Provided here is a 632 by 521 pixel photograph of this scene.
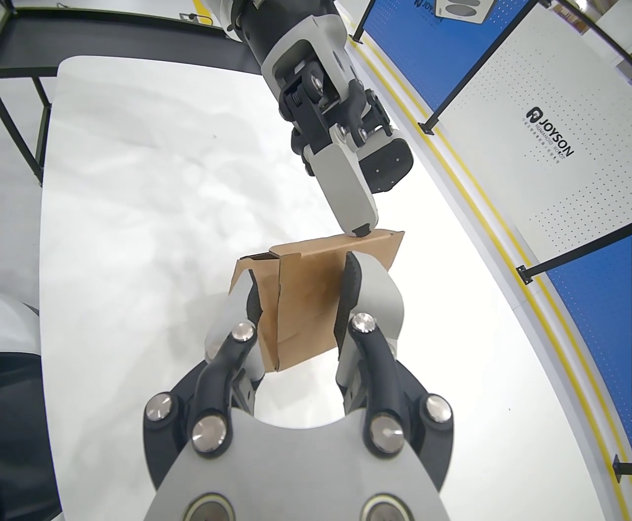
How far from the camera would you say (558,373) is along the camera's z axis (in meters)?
1.38

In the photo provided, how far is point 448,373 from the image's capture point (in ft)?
0.99

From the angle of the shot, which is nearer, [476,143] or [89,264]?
[89,264]

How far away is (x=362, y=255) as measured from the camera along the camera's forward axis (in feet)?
0.37

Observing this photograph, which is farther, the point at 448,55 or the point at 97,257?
the point at 448,55

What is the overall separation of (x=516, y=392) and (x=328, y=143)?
1.453ft

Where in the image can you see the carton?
[306, 296]

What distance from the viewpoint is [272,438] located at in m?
0.06

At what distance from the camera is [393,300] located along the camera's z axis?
0.09 m

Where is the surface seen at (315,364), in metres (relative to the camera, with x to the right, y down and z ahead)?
(0.010, 0.102, 0.245)

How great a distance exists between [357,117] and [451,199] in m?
1.92

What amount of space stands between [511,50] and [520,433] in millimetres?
2234

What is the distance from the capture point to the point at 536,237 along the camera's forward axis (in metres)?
1.55

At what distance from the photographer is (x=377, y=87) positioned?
6.611 ft

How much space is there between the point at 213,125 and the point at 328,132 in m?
0.28

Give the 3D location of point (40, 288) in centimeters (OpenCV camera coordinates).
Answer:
(-21.8, 1.8, 18.8)

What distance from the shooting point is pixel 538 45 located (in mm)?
1234

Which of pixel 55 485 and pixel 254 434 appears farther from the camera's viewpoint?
pixel 55 485
